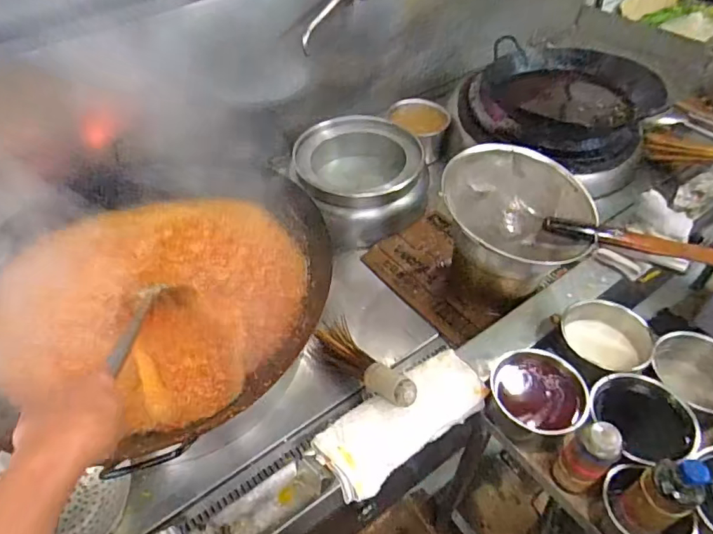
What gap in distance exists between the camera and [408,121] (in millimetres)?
1462

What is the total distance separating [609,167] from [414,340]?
0.776 meters

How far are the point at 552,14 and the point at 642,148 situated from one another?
77.9 cm

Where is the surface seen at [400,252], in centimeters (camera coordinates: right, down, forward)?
(10.6, -3.4, 120.4)

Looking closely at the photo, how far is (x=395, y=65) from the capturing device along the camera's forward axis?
1580 mm

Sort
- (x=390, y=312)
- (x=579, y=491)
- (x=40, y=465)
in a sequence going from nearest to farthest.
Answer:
(x=40, y=465) → (x=579, y=491) → (x=390, y=312)

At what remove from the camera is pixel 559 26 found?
6.585ft

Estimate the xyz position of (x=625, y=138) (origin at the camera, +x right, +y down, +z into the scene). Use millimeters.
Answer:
(711, -341, 1349)

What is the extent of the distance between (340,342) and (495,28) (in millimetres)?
1267

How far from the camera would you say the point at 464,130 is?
148.6cm

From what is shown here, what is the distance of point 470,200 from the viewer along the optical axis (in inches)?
39.07

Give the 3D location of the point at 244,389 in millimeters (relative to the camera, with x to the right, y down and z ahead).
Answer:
(-170, 184, 720)

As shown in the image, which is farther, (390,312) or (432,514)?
(432,514)

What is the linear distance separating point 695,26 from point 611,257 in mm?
1177

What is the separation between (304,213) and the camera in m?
0.910

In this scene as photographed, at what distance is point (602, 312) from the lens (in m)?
1.019

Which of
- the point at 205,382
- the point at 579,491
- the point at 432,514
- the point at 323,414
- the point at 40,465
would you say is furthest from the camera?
the point at 432,514

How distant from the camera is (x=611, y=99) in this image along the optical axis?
4.542 ft

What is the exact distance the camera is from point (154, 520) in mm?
796

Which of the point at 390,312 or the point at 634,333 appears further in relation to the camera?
the point at 390,312

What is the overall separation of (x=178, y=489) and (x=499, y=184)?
0.862 meters

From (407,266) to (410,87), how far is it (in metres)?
0.771

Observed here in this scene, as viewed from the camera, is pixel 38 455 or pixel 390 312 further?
pixel 390 312
